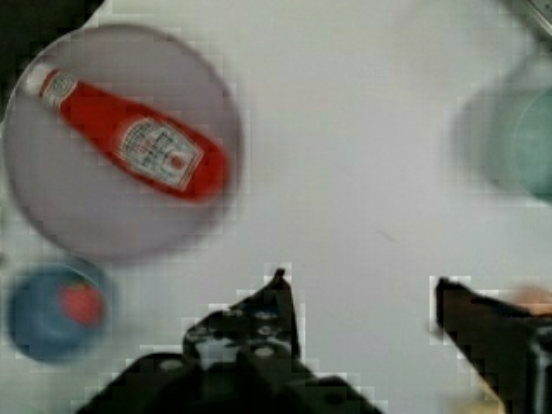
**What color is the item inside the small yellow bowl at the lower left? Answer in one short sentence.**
The bowl is blue, not yellow, and the item inside it is red.

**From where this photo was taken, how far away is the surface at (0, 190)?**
558 mm

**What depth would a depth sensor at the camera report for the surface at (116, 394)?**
92 mm

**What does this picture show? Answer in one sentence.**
A black gripper is over a white surface with a red ketchup bottle on a round plate, a small blue bowl with a red item in it, and a mint-green cup at the right edge.

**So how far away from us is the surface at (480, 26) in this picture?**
576 mm

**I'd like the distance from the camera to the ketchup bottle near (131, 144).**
513 mm

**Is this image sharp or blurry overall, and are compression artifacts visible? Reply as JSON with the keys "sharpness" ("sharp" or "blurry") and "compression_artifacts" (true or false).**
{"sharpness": "blurry", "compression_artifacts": true}

